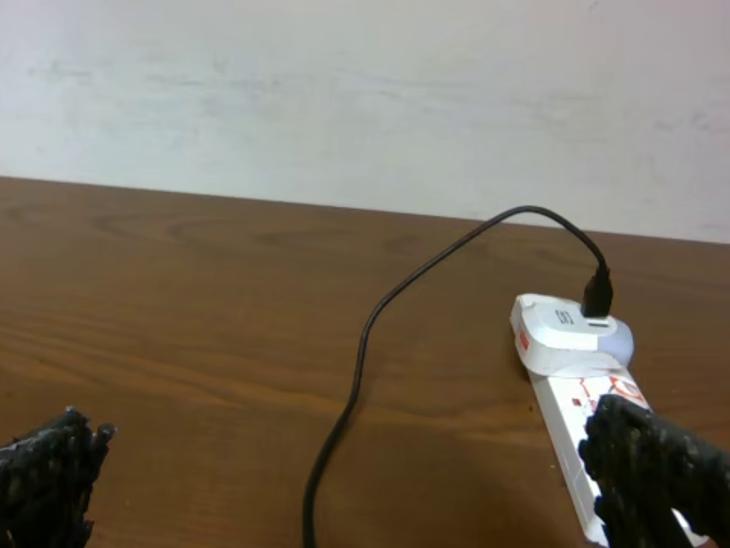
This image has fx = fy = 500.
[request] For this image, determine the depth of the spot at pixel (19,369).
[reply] 33.1 cm
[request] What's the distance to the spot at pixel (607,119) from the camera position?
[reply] 55.8 cm
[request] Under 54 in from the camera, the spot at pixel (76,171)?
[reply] Yes
